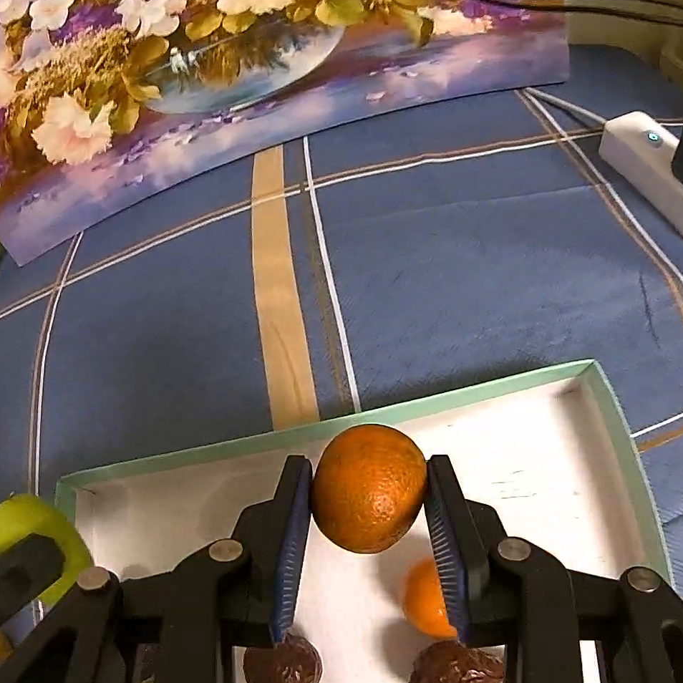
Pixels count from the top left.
**Question:** The small tan round fruit at pixel 366,495: how wide (cm)? Round it.
**Answer:** 3

**Question:** Of the power strip at pixel 637,145 and the tray at pixel 542,446, which lies nearer to the camera?
**Answer:** tray

**Question:** Compute the depth of the small tan round fruit at pixel 366,495 in camera coordinates. Report lengths in cm. Round it.
**Answer:** 10

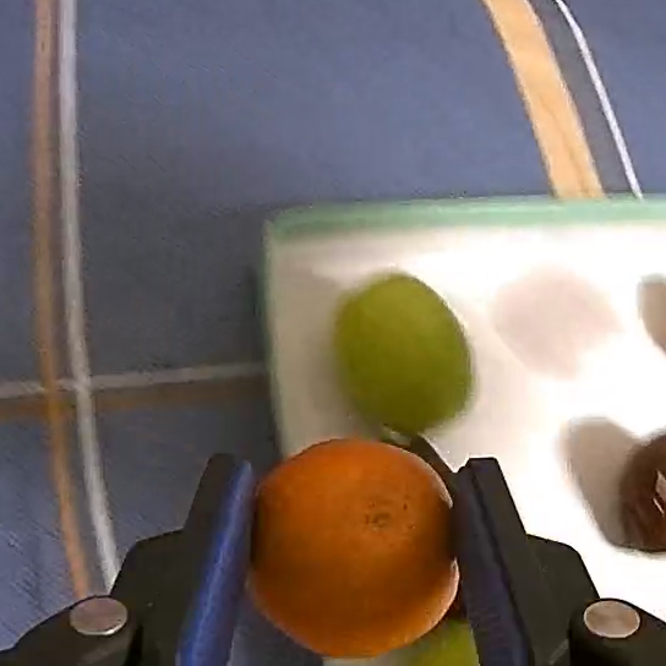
**Question:** The fruit at pixel 396,334: how wide (cm)? Round it.
**Answer:** 4

**Question:** Of the orange at pixel 355,572 and the white tray at pixel 566,295, which lies nearer to the camera?
**Answer:** orange

**Question:** Compute the depth of the fruit at pixel 396,334 in camera coordinates. Report lengths in cm. Round it.
**Answer:** 21

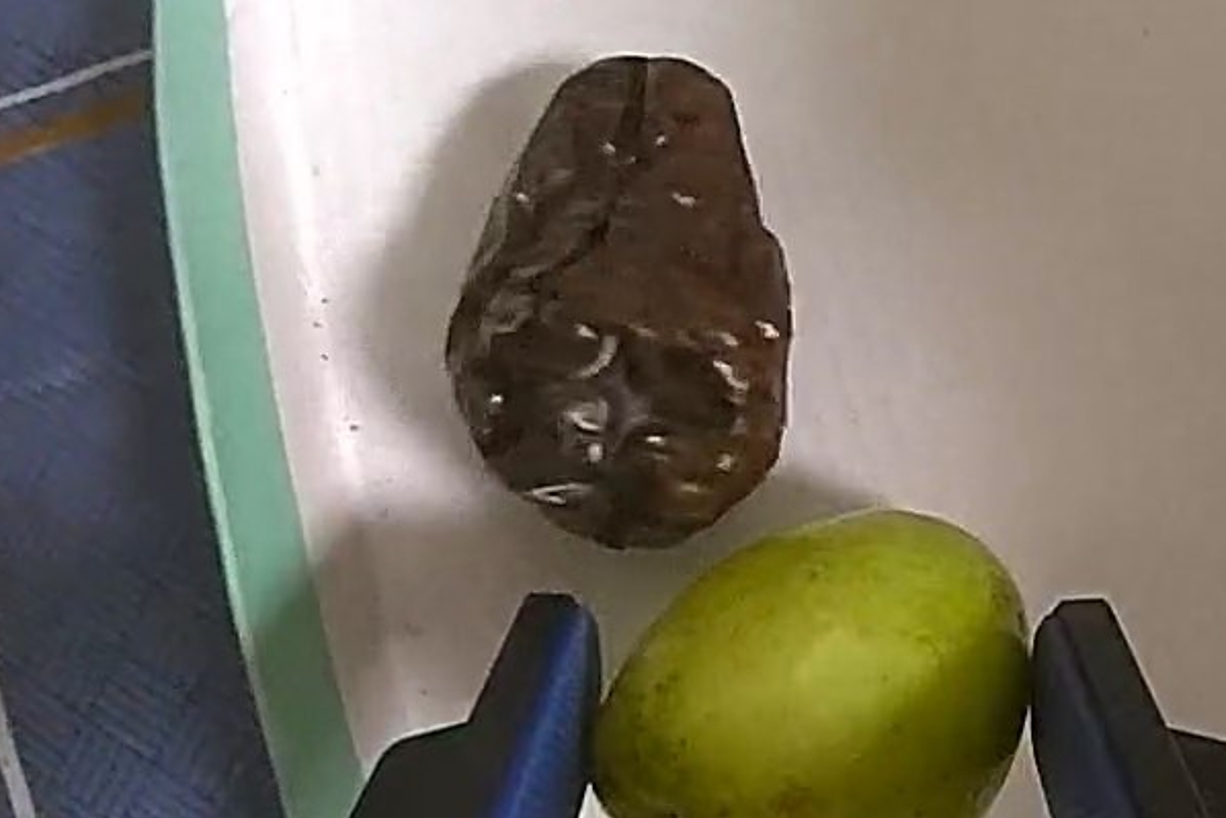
**Question:** The dark wrinkled avocado at pixel 626,300: how wide (cm)? Round it.
**Answer:** 3

**Question:** Of the green fruit at pixel 806,734 and the dark wrinkled avocado at pixel 626,300, which lies nearer to the camera?
**Answer:** green fruit

